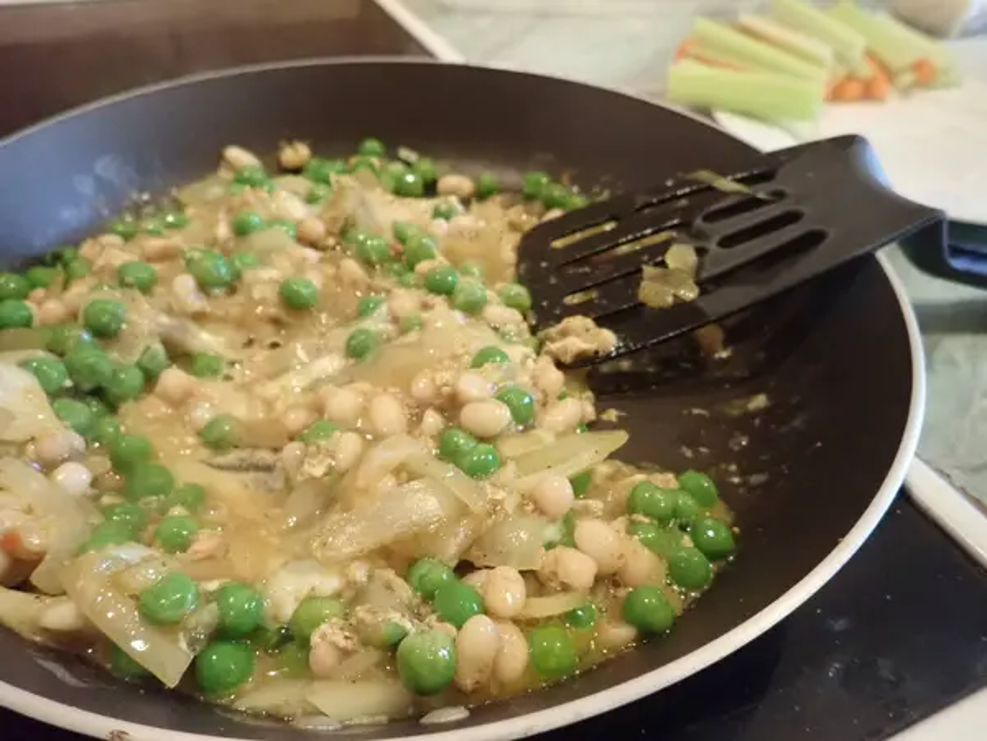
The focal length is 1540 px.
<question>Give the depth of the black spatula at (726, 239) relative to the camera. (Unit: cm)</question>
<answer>Around 30 cm.</answer>
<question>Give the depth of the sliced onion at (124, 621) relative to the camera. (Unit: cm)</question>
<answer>Around 23 cm.</answer>
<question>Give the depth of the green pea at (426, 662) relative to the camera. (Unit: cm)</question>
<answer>Around 23 cm.</answer>
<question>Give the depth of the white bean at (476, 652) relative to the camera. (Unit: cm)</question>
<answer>Around 23 cm.</answer>
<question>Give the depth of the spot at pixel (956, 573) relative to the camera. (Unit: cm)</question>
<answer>Around 26 cm.</answer>
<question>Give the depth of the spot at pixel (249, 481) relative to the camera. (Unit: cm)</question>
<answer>Around 27 cm.</answer>
